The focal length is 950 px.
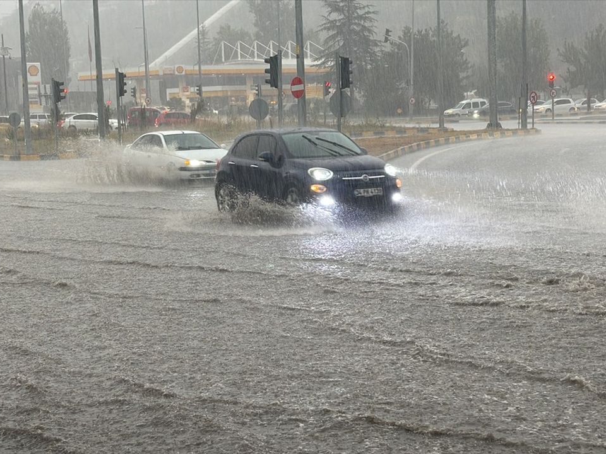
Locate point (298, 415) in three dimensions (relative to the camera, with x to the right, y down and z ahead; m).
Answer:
(-0.02, 0.98, 4.98)

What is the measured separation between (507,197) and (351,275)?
768cm

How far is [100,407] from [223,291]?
343 centimetres

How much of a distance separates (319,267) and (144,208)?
7800 millimetres

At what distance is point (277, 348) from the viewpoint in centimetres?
642

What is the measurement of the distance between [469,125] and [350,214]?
49.2 m

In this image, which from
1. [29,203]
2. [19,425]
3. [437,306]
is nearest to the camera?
[19,425]

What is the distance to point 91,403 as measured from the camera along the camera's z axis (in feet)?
17.3

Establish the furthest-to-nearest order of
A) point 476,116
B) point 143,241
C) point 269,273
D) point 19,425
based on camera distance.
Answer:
point 476,116 → point 143,241 → point 269,273 → point 19,425

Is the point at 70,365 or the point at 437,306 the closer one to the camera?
the point at 70,365

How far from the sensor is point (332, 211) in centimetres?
1304

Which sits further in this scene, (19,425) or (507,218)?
(507,218)

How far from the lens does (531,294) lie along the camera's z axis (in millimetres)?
7882

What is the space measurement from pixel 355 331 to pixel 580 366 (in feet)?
5.52

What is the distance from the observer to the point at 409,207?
15260 millimetres

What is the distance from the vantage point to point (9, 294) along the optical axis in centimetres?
883

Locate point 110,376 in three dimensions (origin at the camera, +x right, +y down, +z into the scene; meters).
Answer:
(-1.18, 0.92, 5.85)

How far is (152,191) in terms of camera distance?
68.0ft

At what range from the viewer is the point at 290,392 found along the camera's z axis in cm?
539

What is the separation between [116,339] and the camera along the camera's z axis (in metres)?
6.83

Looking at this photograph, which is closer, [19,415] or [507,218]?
[19,415]

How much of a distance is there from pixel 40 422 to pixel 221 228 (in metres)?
8.47

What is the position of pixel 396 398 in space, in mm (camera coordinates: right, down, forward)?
(512, 936, 5216)
